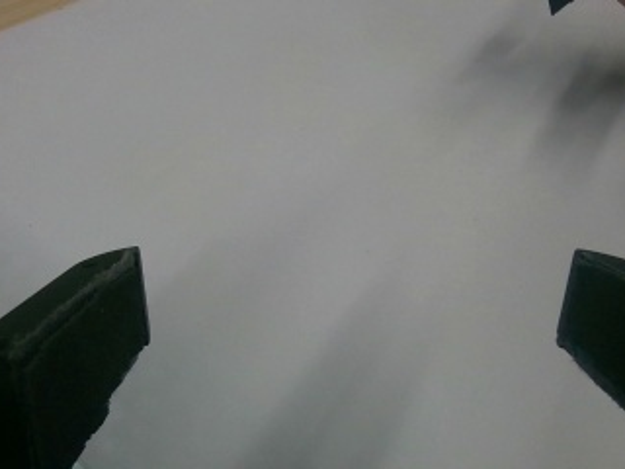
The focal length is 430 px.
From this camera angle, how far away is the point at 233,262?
8.79 inches

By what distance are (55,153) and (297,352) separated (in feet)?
0.633

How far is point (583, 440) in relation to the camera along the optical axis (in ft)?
0.611

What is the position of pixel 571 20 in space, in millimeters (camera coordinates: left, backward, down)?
(-258, -418, -213)

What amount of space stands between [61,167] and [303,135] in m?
0.150

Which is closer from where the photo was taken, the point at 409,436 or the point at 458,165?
the point at 409,436

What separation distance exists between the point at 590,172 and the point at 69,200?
33.5cm

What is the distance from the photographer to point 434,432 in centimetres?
18.3

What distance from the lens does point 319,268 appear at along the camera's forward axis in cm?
22.6

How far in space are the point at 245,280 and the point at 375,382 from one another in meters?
0.081

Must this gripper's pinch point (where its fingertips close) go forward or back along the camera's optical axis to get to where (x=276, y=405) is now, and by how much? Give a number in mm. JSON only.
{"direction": "forward", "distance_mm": 70}

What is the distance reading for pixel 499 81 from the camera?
34.7 centimetres

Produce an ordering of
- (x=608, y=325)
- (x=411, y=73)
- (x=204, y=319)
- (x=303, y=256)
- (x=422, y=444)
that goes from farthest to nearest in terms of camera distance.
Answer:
(x=411, y=73), (x=303, y=256), (x=204, y=319), (x=422, y=444), (x=608, y=325)

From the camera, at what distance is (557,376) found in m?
0.203

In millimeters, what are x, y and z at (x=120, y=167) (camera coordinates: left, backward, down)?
(116, -255, -41)

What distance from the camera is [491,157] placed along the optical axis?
291 mm

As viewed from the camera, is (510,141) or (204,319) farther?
(510,141)

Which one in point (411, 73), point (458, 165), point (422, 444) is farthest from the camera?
point (411, 73)

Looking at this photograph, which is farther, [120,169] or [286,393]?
[120,169]

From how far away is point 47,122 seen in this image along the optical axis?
0.274m

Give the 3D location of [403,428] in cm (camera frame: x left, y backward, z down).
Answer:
(-3.9, -18.2, 8.4)

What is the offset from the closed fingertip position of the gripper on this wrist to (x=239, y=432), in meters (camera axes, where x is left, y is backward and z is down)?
(0.041, -0.062, 0.075)

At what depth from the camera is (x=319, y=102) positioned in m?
0.309

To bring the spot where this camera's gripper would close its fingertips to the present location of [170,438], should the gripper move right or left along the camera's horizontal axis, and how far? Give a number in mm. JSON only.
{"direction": "left", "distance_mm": 68}

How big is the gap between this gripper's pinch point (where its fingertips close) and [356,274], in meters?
0.114

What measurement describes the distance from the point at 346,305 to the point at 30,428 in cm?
16.8

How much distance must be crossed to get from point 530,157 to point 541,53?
146 mm
